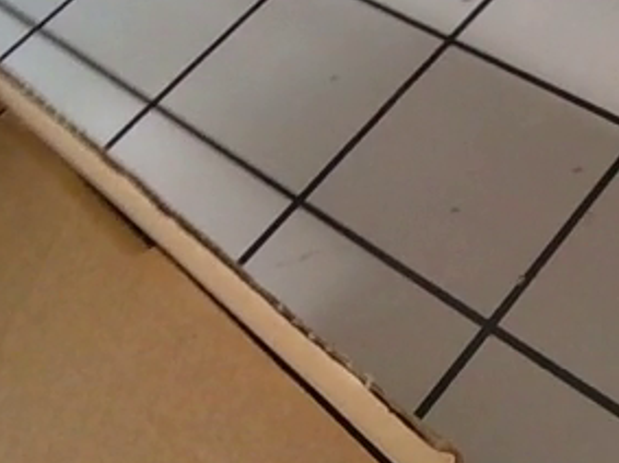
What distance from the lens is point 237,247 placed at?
357 millimetres

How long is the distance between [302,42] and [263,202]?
0.288ft

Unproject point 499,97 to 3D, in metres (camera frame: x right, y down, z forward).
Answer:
(0.080, -0.056, 0.354)

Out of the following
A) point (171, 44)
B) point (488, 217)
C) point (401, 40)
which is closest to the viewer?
point (488, 217)

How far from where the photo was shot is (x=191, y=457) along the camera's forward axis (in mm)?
140

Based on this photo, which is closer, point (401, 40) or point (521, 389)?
point (521, 389)

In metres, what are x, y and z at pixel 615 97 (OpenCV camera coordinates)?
(0.124, -0.055, 0.336)

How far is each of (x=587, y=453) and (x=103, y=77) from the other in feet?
0.954

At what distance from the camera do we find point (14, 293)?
0.168 metres

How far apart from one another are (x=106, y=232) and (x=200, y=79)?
25.5cm

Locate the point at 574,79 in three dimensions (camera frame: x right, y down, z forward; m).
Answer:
(0.110, -0.063, 0.346)

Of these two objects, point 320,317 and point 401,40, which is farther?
point 401,40

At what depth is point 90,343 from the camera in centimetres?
15.8

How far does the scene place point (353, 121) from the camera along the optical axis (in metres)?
0.373

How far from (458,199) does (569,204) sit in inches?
1.72

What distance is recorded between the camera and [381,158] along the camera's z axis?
357mm

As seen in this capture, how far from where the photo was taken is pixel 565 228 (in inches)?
12.33

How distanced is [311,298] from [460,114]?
0.099 metres

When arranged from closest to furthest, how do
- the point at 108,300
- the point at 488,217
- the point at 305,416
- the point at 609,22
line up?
the point at 305,416, the point at 108,300, the point at 488,217, the point at 609,22

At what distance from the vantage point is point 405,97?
1.213 feet

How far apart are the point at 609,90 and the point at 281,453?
0.838 ft

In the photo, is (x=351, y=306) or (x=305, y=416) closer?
(x=305, y=416)

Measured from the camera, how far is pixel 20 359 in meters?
0.161
